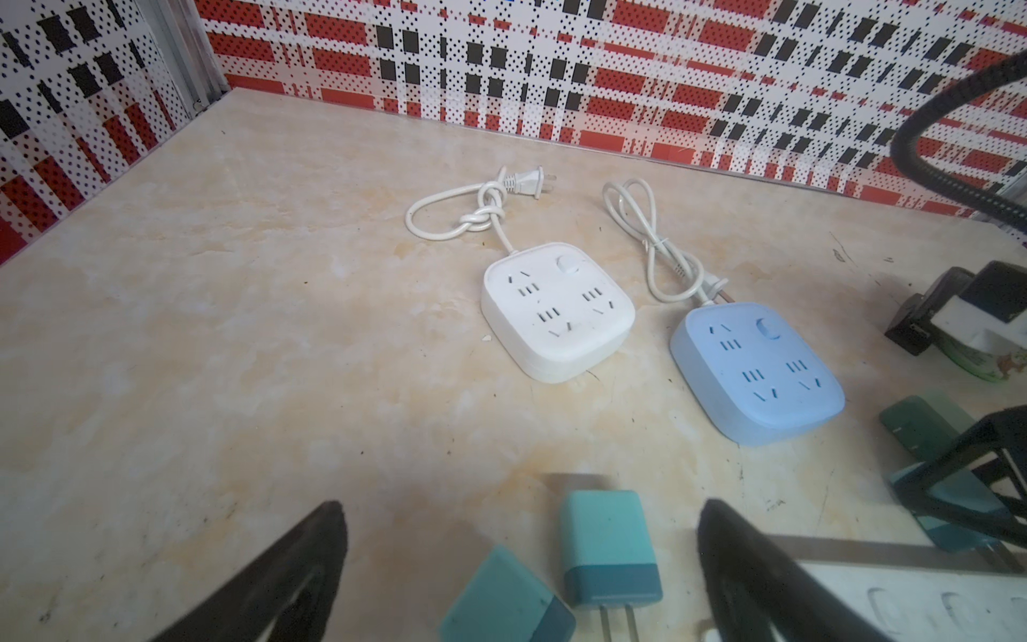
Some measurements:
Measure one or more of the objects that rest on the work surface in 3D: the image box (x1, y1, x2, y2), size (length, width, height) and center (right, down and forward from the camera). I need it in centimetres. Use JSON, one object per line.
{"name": "white power strip", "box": [405, 167, 635, 383], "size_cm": [21.3, 14.2, 3.4], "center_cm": [0.5, -4.7, 30.3]}

